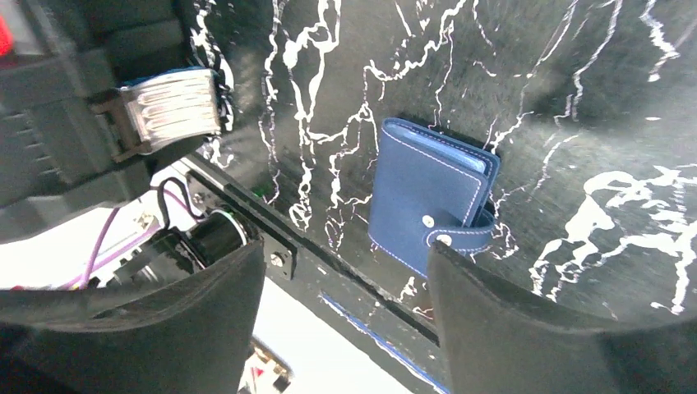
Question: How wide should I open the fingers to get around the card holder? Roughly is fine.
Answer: About 8 cm

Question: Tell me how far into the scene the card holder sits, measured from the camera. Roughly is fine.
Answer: About 23 cm

